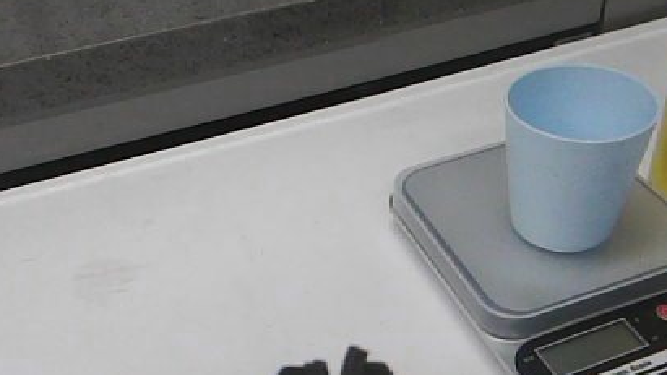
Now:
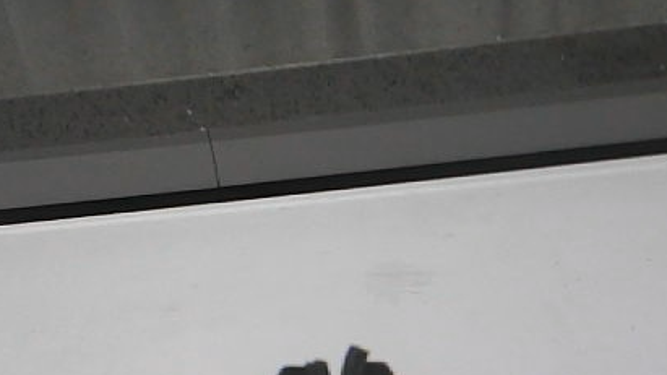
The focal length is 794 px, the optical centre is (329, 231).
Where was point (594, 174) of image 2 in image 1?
[271, 137]
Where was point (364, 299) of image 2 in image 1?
[74, 306]
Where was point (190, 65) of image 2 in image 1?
out of view
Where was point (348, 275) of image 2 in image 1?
[55, 282]
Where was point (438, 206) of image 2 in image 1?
[135, 191]
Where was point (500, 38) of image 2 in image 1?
[164, 26]
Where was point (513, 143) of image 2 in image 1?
[196, 116]
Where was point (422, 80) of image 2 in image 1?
[97, 73]
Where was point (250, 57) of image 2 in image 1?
out of view
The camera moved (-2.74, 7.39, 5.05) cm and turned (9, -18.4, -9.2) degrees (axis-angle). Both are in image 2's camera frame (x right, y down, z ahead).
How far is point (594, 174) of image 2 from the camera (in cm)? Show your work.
In image 1: (271, 137)
Lens distortion: small
Corrected for the turn = (271, 137) rotated by (-9, 18.4, 9.2) degrees = (535, 275)
Disparity in y = 275 - 174 = 101 px
Pixels from centre = 275 - 231 = 44 px
Depth = (focal length × move down - pixels from centre × move ahead) / disparity = (794 × 7.39 - 44 × 5.05) / 101 = (5867.66 - 222.2) / 101 = 5645.46 / 101 = 55.9 cm
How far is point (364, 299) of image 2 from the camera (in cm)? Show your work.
In image 1: (74, 306)
Lens distortion: small
Corrected for the turn = (74, 306) rotated by (-9, 18.4, 9.2) degrees = (316, 407)
Disparity in y = 407 - 299 = 108 px
Pixels from centre = 407 - 231 = 176 px
Depth = (focal length × move down - pixels from centre × move ahead) / disparity = (794 × 7.39 - 176 × 5.05) / 108 = (5867.66 - 888.8) / 108 = 4978.86 / 108 = 46.1 cm
